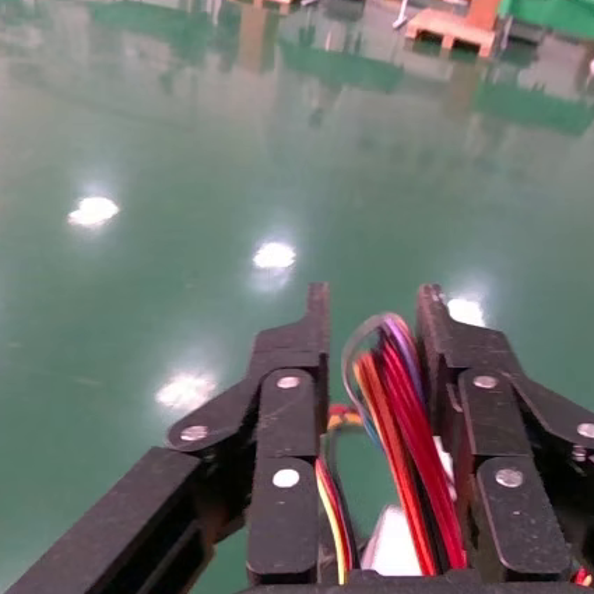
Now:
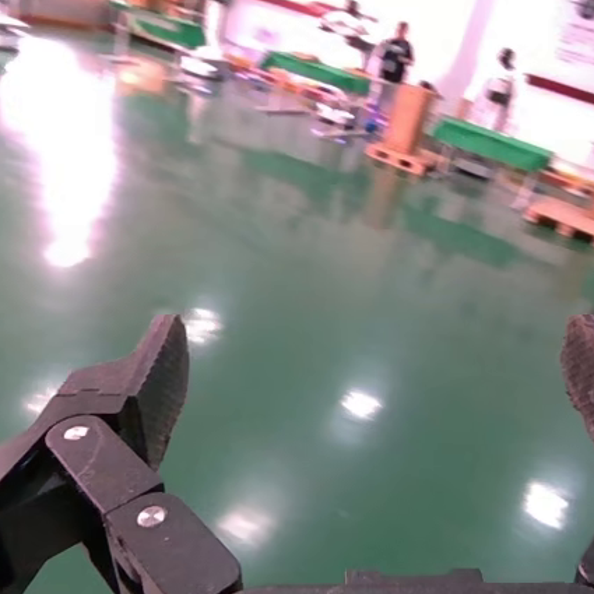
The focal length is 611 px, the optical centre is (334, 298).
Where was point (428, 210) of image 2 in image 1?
[306, 43]
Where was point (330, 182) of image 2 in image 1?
[196, 27]
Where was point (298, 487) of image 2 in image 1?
[219, 346]
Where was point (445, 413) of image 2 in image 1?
[353, 246]
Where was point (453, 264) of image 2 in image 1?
[341, 97]
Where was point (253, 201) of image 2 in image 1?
[113, 62]
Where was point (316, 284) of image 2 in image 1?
[200, 140]
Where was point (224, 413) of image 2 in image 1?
[127, 290]
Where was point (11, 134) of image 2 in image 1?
out of view
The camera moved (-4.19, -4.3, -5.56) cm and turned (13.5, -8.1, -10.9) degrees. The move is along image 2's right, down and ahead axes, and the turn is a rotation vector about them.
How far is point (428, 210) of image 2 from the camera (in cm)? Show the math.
In image 1: (306, 43)
Lens distortion: small
With the camera's turn undone = (306, 43) rotated by (-13.5, 8.1, 10.9) degrees = (424, 205)
Disparity in y = 205 - 210 = -5 px, too small to triangulate
Depth by eye ~ 532.4 cm
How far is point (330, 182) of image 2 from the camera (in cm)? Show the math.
In image 1: (196, 27)
Lens distortion: small
With the camera's turn undone = (196, 27) rotated by (-13.5, 8.1, 10.9) degrees = (327, 177)
Disparity in y = 177 - 182 = -5 px, too small to triangulate
Depth by eye ~ 522.0 cm
